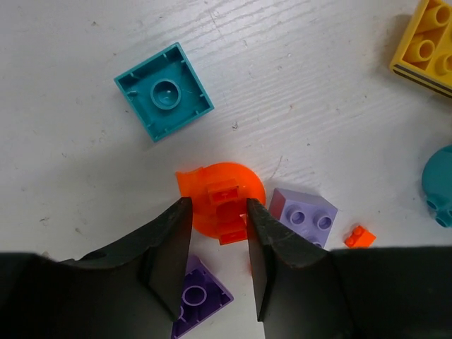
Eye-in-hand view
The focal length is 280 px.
In a left-right flipped copy of this image, is the gripper to the right or left of the lime-yellow lego at pixel (422, 58)? Right.
If one arm comes in from the left edge of the photo and another from the right, which arm is nearer to the purple brick at pixel (305, 213), right or left? Right.
To put the lime-yellow lego at pixel (422, 58) at the image centre by turning the camera, should the camera turn right or left? Right.
Bucketing x into two bins where bin 0 is the left half, which does the purple brick at pixel (305, 213) fall in, column 1 or column 0? Column 1.
